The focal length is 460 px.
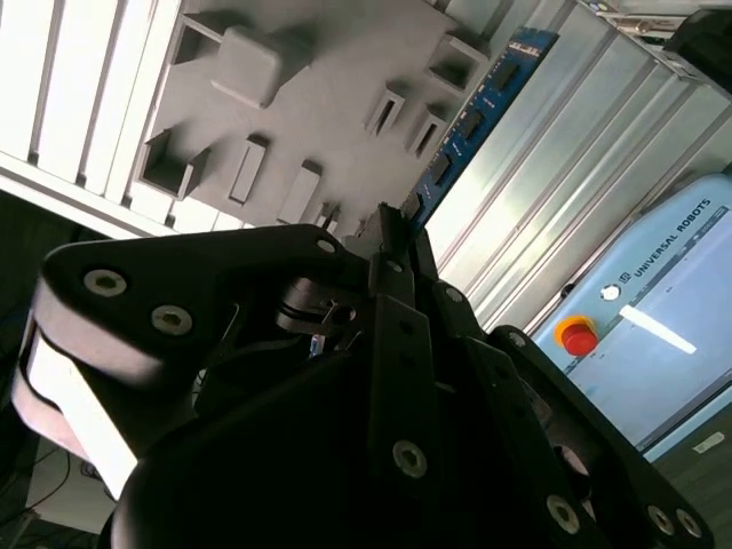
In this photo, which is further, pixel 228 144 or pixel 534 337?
pixel 534 337

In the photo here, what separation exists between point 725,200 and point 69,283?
0.44m

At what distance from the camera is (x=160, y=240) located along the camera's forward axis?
89 millimetres

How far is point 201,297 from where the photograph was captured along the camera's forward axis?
0.08 m

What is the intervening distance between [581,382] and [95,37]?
519mm

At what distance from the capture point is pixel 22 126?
1.192 ft

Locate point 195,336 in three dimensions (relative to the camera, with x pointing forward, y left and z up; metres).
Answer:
(0.074, 0.028, -0.011)

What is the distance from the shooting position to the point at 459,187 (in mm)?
384

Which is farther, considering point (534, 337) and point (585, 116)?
point (534, 337)

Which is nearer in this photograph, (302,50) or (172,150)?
(302,50)

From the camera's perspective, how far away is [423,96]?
1.122 ft

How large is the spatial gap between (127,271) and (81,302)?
0.036 ft

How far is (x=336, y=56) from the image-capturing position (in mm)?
328

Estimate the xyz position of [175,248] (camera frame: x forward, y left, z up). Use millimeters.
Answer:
(90, 37, 4)

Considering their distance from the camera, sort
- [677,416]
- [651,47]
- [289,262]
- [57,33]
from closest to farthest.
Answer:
[289,262], [651,47], [57,33], [677,416]

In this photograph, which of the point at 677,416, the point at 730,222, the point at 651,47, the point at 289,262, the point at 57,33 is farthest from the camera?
the point at 677,416

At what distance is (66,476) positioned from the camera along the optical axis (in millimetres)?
1664

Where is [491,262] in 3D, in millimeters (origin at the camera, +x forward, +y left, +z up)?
(421, -118, 8)

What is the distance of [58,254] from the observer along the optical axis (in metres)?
0.07

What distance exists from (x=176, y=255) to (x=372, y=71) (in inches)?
11.33

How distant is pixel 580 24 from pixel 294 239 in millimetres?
316

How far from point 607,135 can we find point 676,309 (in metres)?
0.18

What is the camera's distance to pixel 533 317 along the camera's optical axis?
453 mm
